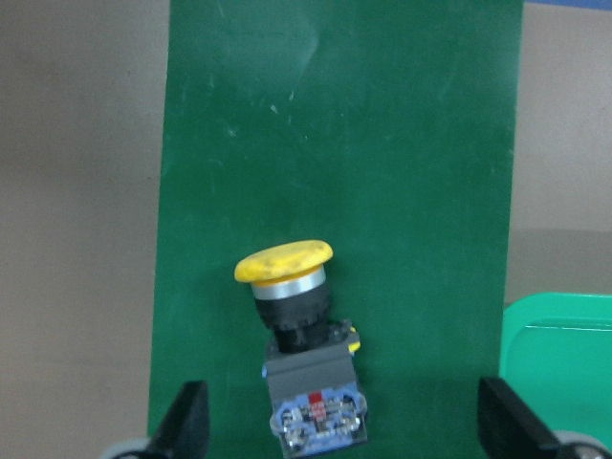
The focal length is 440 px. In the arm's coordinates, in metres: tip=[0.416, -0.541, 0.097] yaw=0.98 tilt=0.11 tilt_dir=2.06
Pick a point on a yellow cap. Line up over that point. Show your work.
Yellow cap: at (285, 262)
Where the gripper would land: (341, 391)
Offset right in the picture ≈ -0.020 m
Offset up in the picture ≈ 0.047 m
Picture right, in the arm's axes = (cos(yaw), sin(yaw)) = (cos(0.98), sin(0.98)) = (0.557, 0.830)
Picture up, in the arm's axes = (-sin(yaw), cos(yaw)) = (-0.830, 0.557)
Move = offset right × picture right + offset up × picture up = -0.020 × (0.557, 0.830) + 0.047 × (-0.830, 0.557) = (-0.050, 0.010) m
Target = tip + move = (0.416, -0.541) + (-0.050, 0.010) = (0.366, -0.531) m
Distance to move = √((-0.050)² + 0.010²) = 0.051 m
Lined up before moving (within 0.02 m)? 0.051 ≥ 0.02, so no
